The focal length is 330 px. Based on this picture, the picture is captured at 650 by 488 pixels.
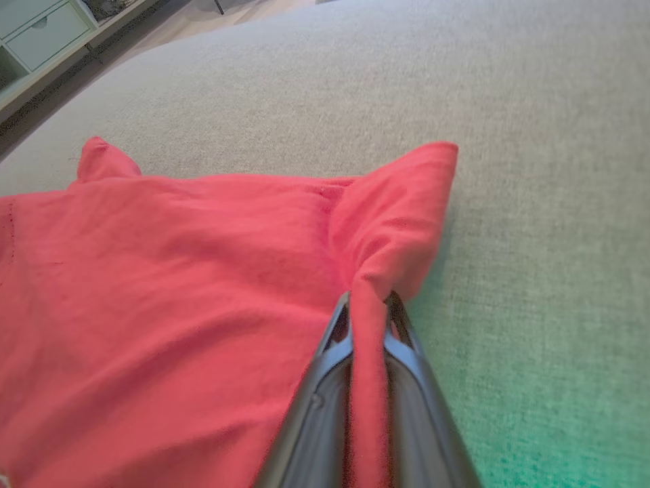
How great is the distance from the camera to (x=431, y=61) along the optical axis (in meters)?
0.19

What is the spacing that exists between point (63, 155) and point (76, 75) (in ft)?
7.55

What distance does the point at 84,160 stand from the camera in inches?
7.62

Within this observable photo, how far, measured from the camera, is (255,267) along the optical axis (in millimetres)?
116

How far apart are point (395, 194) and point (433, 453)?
80mm

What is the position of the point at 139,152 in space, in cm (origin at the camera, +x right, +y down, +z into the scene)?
(-12.7, -6.2, 25.1)

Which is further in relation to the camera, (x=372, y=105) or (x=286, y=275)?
(x=372, y=105)

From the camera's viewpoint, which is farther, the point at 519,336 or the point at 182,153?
the point at 182,153

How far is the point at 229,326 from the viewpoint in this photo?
104 millimetres

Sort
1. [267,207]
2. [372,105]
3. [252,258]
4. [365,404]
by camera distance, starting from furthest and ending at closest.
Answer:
[372,105]
[267,207]
[252,258]
[365,404]

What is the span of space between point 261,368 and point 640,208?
0.431 ft

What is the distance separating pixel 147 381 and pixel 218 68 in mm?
277

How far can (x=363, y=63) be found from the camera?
215mm

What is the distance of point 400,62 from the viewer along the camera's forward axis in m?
0.20

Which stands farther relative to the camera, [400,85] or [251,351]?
[400,85]

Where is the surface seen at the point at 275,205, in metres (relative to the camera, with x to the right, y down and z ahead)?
(-0.019, -0.015, 0.140)

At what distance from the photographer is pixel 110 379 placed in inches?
4.12

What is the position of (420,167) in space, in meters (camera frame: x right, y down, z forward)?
(0.032, -0.026, 0.113)

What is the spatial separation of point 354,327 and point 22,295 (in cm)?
13.7

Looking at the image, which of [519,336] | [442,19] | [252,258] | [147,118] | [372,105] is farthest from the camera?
[147,118]

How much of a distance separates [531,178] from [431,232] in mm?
53

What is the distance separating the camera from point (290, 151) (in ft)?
0.60

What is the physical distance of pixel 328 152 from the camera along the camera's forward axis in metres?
0.17
